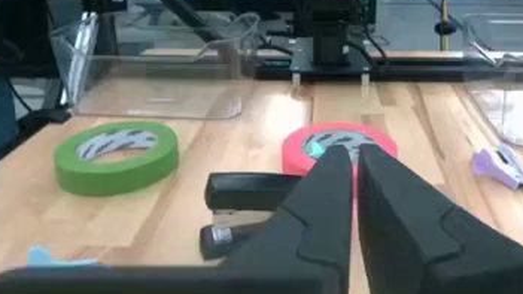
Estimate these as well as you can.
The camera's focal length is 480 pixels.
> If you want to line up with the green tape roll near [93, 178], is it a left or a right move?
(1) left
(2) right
(1) left
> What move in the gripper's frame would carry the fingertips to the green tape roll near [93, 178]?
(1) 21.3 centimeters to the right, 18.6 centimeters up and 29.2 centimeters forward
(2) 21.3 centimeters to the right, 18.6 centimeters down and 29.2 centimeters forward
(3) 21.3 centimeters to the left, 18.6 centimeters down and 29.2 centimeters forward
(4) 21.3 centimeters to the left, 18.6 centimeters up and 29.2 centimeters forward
(3) 21.3 centimeters to the left, 18.6 centimeters down and 29.2 centimeters forward
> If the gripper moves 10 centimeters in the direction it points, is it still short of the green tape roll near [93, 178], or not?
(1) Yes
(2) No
(1) Yes
